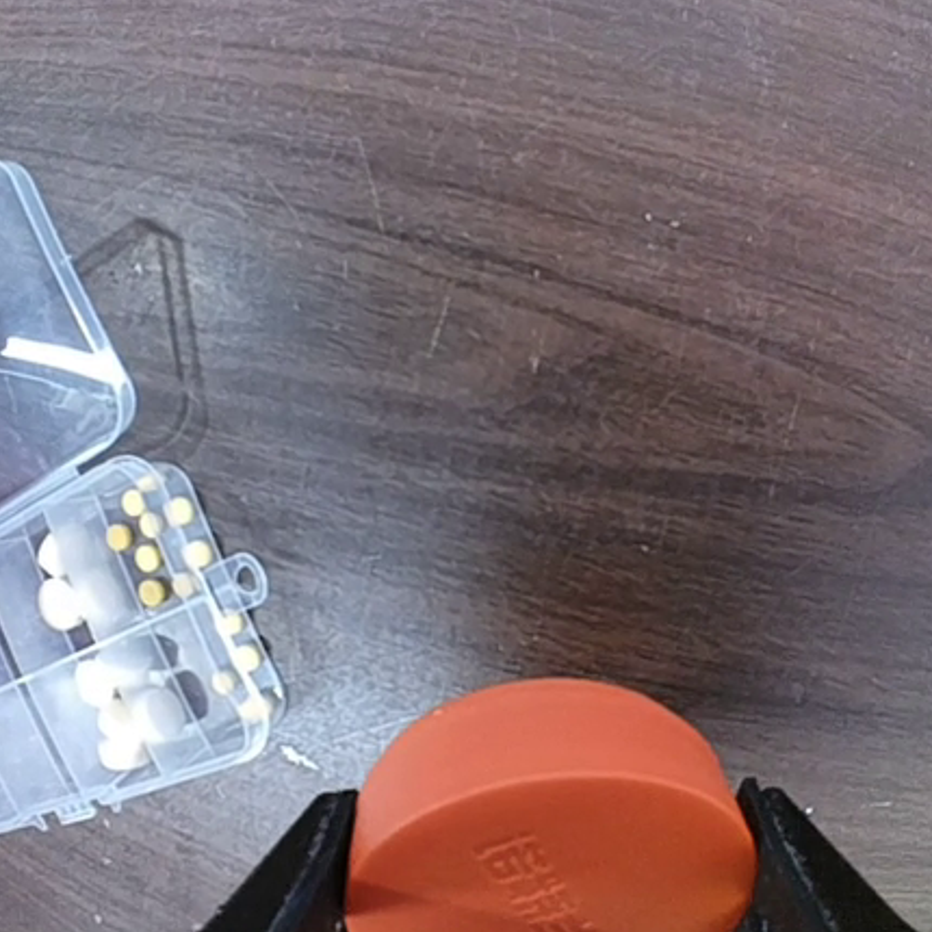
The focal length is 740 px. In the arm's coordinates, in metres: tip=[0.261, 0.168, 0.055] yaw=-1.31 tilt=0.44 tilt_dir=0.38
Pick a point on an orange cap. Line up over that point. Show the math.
Orange cap: at (551, 820)
Spot straight below the gripper: (551, 830)
Error right in the picture ~ 0.002 m
Error up in the picture ~ 0.014 m
Picture right, in the arm's axes = (cos(yaw), sin(yaw)) = (cos(-1.31), sin(-1.31)) = (0.258, -0.966)
Picture up, in the arm's axes = (-sin(yaw), cos(yaw)) = (0.966, 0.258)
Move = error right * picture right + error up * picture up = 0.002 * (0.258, -0.966) + 0.014 * (0.966, 0.258) = (0.014, 0.002) m
New position = tip + move = (0.261, 0.168) + (0.014, 0.002) = (0.275, 0.170) m
Length of the move = sqrt(0.014**2 + 0.002**2) = 0.014 m
Lined up already (within 0.02 m)? 0.014 < 0.02, so yes
